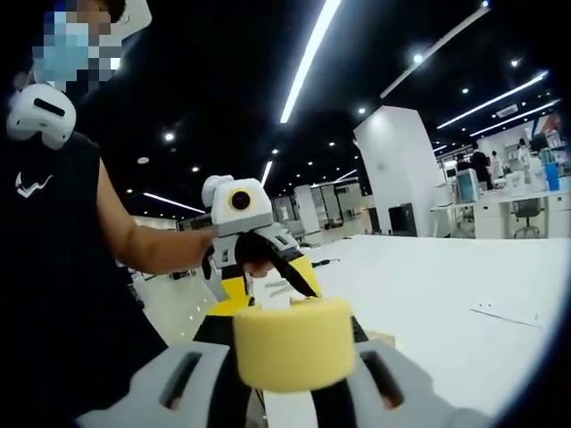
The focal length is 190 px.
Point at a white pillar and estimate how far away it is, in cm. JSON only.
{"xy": [304, 200], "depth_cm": 547.6}
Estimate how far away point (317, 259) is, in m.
1.448
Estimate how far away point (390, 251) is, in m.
1.080
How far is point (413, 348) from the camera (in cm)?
28.1
